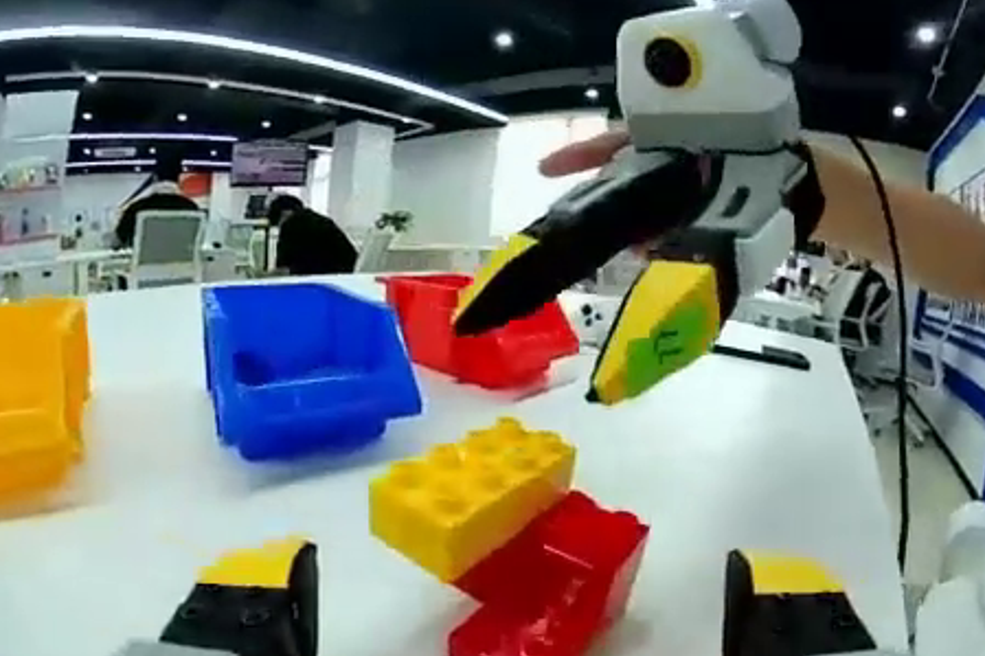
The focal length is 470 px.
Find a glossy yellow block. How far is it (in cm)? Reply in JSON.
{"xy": [470, 492], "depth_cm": 11.8}
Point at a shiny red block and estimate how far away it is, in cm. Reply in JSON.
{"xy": [551, 600], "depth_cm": 11.5}
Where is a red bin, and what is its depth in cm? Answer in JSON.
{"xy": [474, 330], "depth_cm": 17.5}
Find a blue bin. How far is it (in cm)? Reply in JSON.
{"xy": [303, 365], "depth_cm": 34.9}
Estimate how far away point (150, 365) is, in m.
0.335
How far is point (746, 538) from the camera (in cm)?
18.9
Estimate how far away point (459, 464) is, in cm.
13.1
